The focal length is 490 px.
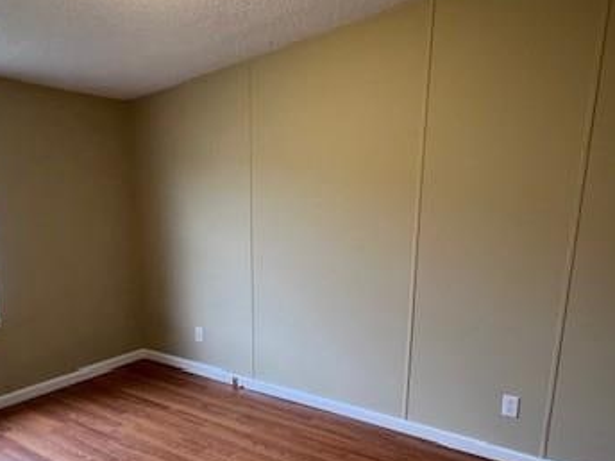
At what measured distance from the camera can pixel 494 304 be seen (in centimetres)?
250

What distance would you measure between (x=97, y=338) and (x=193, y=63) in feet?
7.17

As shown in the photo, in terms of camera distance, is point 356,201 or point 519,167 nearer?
point 519,167

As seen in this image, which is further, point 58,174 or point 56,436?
point 58,174

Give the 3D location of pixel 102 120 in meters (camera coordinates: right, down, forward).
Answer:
(-1.51, -0.78, 3.82)

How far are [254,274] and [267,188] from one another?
60cm

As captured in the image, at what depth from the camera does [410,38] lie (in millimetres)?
2704

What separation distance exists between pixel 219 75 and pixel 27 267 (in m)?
1.82

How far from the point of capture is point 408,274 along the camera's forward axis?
9.04 feet

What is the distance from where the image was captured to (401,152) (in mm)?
2746

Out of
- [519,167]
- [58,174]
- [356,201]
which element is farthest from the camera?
[58,174]

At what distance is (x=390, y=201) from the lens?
9.18 ft

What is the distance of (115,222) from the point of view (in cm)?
394

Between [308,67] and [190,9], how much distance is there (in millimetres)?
776

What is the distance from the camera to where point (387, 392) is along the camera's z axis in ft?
9.45

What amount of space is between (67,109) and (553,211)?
3179 millimetres

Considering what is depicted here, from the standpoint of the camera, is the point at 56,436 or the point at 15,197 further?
the point at 15,197

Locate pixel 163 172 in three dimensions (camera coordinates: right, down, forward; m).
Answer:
(-1.08, -0.41, 3.83)

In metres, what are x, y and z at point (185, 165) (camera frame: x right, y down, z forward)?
(-0.88, -0.45, 3.69)

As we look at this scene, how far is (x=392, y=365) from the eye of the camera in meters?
2.85

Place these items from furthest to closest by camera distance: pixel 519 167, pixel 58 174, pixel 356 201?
pixel 58 174, pixel 356 201, pixel 519 167

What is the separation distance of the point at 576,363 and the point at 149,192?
10.5 ft

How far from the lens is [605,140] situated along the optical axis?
87.0 inches
